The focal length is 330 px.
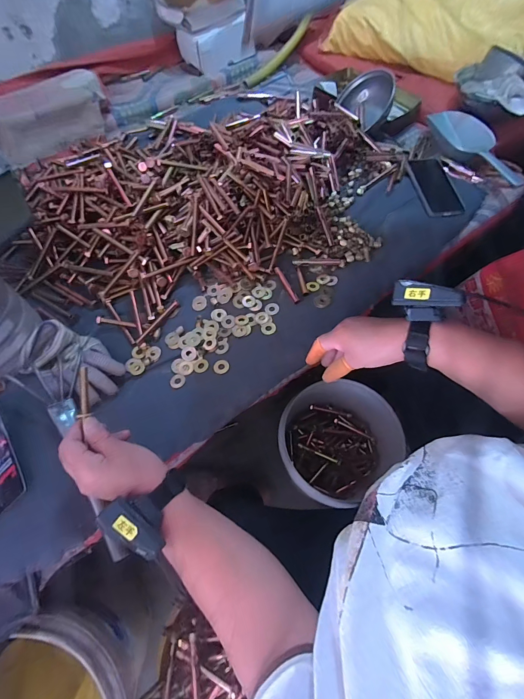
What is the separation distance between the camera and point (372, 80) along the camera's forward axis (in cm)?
74.4

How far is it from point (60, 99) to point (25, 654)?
1.116 m

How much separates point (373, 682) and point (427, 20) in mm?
1324

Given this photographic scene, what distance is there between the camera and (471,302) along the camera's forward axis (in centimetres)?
67.9

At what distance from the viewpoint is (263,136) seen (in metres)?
0.733

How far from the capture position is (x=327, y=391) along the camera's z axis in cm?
83.4

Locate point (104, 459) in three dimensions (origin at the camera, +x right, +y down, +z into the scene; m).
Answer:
(-0.170, 0.118, 0.345)

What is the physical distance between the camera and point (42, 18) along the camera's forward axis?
75.6cm

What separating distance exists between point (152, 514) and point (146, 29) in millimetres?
1161

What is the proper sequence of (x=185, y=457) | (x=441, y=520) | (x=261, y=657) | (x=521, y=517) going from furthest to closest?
(x=185, y=457) → (x=261, y=657) → (x=441, y=520) → (x=521, y=517)

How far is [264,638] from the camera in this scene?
33.6 centimetres

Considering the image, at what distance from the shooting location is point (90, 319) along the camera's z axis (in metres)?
0.567

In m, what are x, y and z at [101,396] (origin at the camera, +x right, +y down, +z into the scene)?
(-0.240, 0.070, 0.481)

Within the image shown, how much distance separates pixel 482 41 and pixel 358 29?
1.053 feet

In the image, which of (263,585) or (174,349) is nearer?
(263,585)

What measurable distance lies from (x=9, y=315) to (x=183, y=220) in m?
0.311

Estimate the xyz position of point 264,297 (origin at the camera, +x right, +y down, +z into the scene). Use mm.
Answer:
(3, -90, 578)

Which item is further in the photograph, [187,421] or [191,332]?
[191,332]

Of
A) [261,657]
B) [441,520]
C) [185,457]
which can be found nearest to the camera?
[441,520]

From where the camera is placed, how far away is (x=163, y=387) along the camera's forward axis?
50.7 centimetres

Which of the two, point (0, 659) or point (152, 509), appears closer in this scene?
point (152, 509)

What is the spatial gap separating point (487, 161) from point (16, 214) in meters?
0.897

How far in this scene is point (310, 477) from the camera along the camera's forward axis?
0.764 metres
